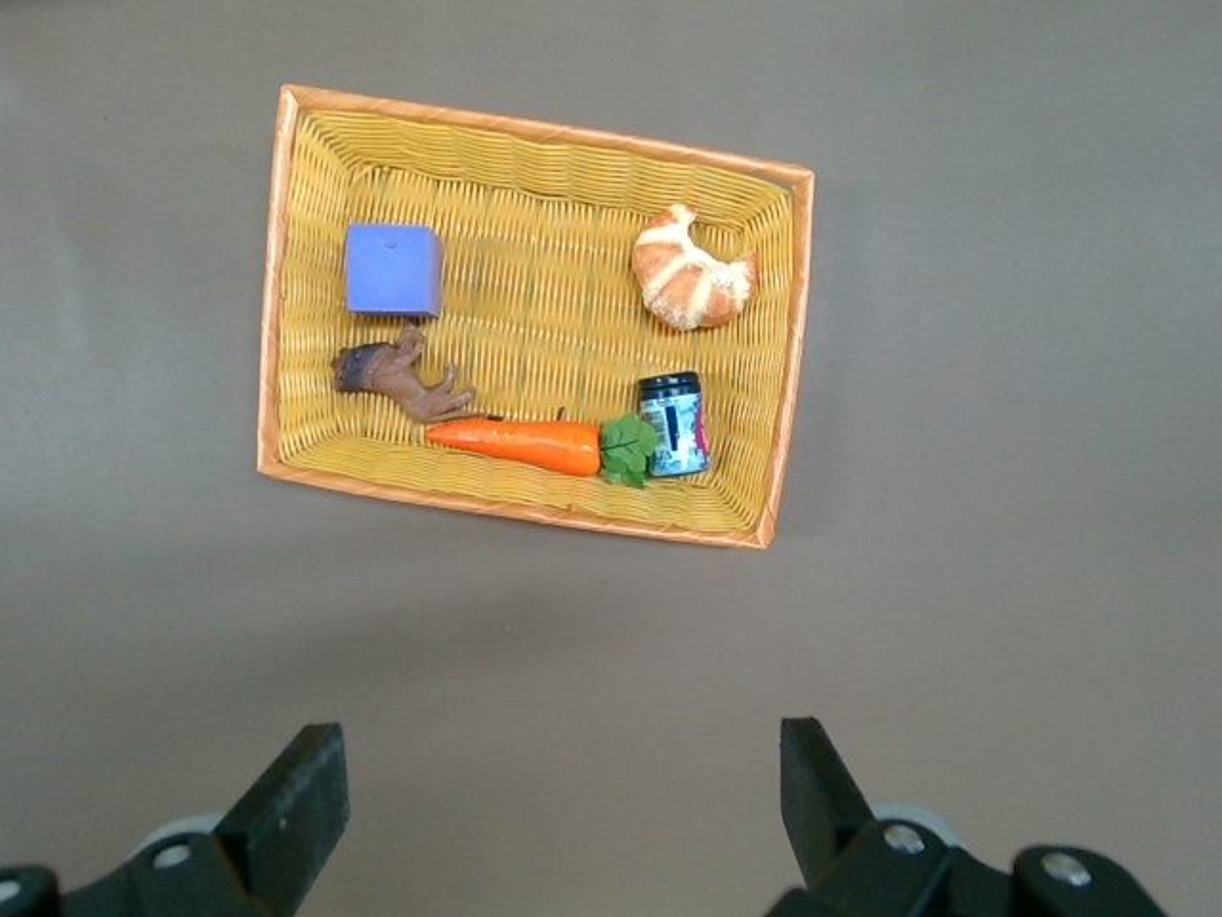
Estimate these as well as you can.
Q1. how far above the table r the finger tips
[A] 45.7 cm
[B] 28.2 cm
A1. A

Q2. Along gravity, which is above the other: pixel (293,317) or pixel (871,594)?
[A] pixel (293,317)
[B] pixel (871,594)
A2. A

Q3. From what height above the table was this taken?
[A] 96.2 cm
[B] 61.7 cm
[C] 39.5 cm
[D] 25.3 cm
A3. B

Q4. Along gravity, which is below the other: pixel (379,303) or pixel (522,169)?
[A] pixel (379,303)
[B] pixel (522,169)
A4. B

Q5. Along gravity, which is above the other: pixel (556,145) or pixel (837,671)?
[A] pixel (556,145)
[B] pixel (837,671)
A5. A

